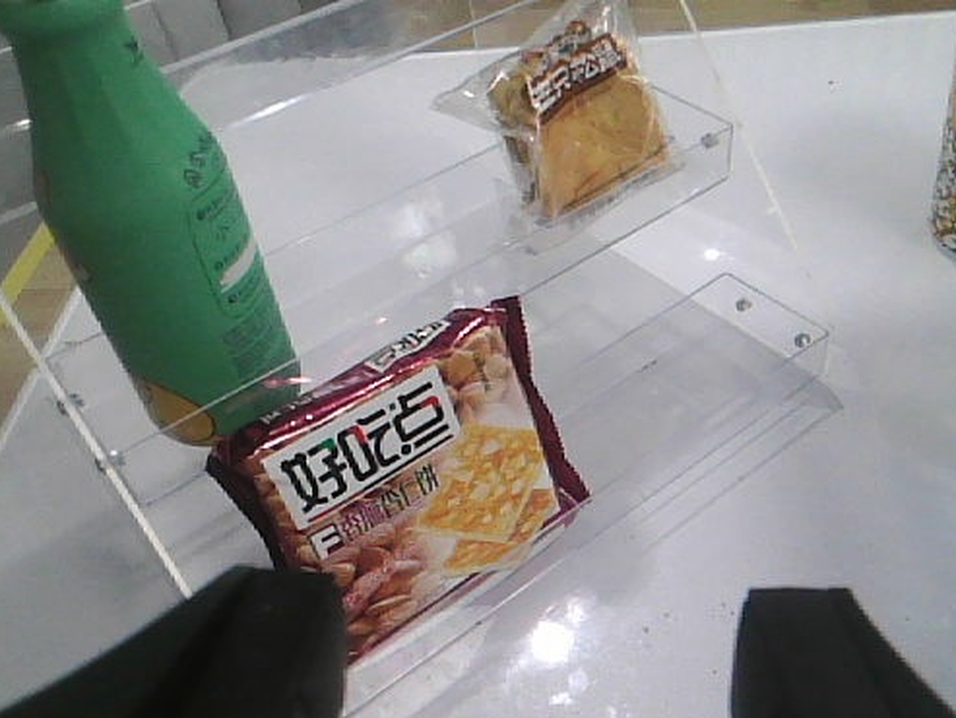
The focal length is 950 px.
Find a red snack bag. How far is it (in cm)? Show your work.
Position in the image: (408, 480)
Endpoints: (273, 558), (542, 400)
Size in pixels = √((542 − 273)² + (558 − 400)²) = 312 px
Real size ≈ 13.6 cm
Depth = focal length × real size ÷ size in pixels = 950 × 13.6 ÷ 312 = 41.4 cm
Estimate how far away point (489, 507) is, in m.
0.427
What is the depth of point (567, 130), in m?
0.454
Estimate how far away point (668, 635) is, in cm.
43.4
